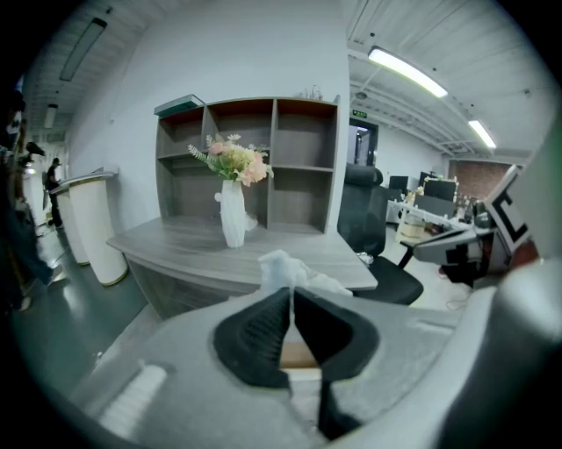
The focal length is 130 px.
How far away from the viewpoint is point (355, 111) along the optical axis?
216.7cm

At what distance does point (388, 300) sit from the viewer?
21.09 inches

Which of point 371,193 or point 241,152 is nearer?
point 241,152

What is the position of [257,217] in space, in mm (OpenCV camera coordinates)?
(-157, -20, 705)

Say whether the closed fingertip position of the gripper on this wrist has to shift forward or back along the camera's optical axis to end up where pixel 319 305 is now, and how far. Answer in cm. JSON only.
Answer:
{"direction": "back", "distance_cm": 3.5}

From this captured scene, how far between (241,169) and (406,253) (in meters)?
1.18

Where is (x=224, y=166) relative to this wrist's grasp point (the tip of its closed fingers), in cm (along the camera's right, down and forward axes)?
(-18.1, -20.8, 22.3)

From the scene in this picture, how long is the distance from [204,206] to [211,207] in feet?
0.16

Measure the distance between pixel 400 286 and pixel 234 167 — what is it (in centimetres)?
104.5

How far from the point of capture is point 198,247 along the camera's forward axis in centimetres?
40.6

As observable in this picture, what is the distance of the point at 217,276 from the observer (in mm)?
294

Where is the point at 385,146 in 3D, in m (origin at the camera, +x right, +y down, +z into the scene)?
(2.737, -2.095, 2.865)

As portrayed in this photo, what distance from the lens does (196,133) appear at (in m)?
0.59

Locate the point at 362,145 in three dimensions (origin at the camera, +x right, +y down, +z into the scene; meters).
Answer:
(2.259, -2.299, 3.343)

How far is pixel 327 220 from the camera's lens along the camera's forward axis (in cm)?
59.1

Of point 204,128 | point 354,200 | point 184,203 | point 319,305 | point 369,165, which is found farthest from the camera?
point 369,165

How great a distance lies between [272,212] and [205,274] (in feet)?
1.52

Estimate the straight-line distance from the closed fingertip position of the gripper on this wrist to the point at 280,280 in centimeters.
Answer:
1.4

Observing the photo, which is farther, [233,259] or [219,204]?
[219,204]

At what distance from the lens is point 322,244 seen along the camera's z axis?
50.9cm

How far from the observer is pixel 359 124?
2825 mm

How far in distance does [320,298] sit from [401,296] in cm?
85.5

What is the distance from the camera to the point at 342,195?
0.94m

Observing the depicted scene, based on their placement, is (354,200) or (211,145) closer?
(211,145)

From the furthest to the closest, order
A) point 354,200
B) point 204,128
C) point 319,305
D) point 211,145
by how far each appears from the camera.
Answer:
point 354,200 → point 204,128 → point 211,145 → point 319,305

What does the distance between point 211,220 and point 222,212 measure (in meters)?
0.35

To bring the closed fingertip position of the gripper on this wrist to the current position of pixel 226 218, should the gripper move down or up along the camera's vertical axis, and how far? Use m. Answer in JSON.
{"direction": "up", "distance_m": 0.062}
